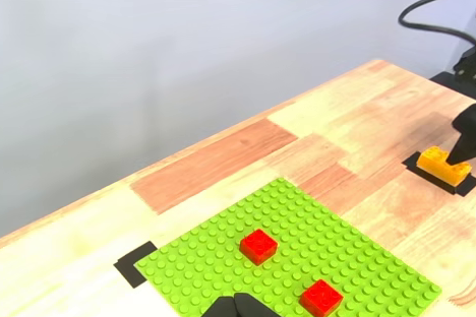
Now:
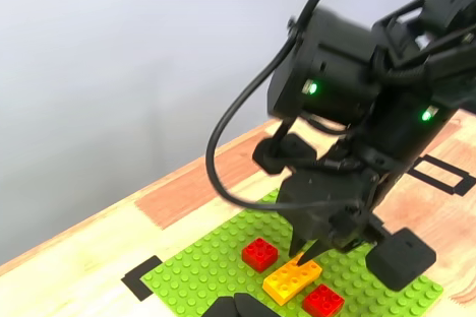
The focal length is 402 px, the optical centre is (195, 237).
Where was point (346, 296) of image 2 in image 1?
[344, 293]
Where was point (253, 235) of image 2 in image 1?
[252, 225]
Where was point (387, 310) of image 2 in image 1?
[384, 309]
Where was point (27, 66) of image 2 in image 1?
[22, 36]
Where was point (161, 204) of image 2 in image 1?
[157, 188]
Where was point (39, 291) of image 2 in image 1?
[27, 272]
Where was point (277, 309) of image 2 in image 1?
[273, 303]
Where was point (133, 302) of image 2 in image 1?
[126, 288]
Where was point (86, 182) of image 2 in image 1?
[78, 161]
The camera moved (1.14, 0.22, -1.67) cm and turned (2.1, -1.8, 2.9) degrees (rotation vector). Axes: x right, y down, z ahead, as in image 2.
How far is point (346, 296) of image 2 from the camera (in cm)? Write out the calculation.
In image 1: (344, 293)
Lens distortion: small
Without the rotation = (344, 293) rotated by (-2.1, 1.8, -2.9) degrees = (362, 301)
Parallax in x = 362 - 346 = 16 px
Pixels from centre = 362 - 195 = 167 px
Depth = (focal length × move right - pixels from centre × move ahead) / parallax = (402 × 1.14 - 167 × (-1.67)) / 16 = (458.28 - (-278.89)) / 16 = 737.17 / 16 = 46.1 cm
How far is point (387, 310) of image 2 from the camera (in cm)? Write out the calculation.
In image 1: (384, 309)
Lens distortion: small
Without the rotation = (384, 309) rotated by (-2.1, 1.8, -2.9) degrees = (405, 315)
Parallax in x = 405 - 387 = 18 px
Pixels from centre = 405 - 195 = 210 px
Depth = (focal length × move right - pixels from centre × move ahead) / parallax = (402 × 1.14 - 210 × (-1.67)) / 18 = (458.28 - (-350.7)) / 18 = 808.98 / 18 = 44.9 cm
